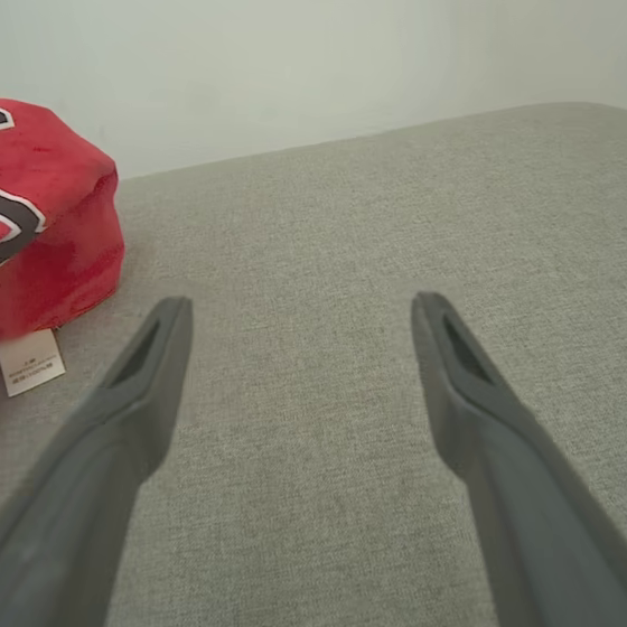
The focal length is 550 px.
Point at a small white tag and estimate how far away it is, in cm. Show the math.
Position in the image: (29, 356)
Edges: (1, 370), (58, 354)
Size in pixels = √((58 - 1)² + (370 - 354)²) = 59 px
Real size ≈ 2.7 cm
Distance from the camera = focal length · real size / size in pixels = 550 · 2.7 / 59 = 25.2 cm
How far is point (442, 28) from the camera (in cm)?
57.1
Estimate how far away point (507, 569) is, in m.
0.066
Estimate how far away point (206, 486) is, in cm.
20.3
